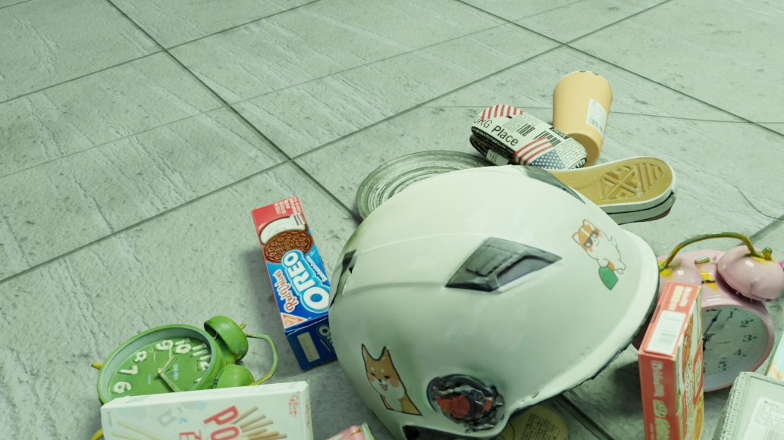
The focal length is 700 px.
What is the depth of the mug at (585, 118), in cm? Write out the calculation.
Edges: (604, 78), (585, 165)
Actual span ≈ 11.3 cm
Apparent span = sqrt((604 - 585)^2 + (165 - 78)^2) = 89 px
Distance = focal length * actual span / apparent span = 700 * 11.3 / 89 = 88.9 cm
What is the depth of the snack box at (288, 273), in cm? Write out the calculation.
Edges: (276, 201), (323, 363)
Actual span ≈ 17.2 cm
Apparent span = sqrt((323 - 276)^2 + (363 - 201)^2) = 169 px
Distance = focal length * actual span / apparent span = 700 * 17.2 / 169 = 71.2 cm
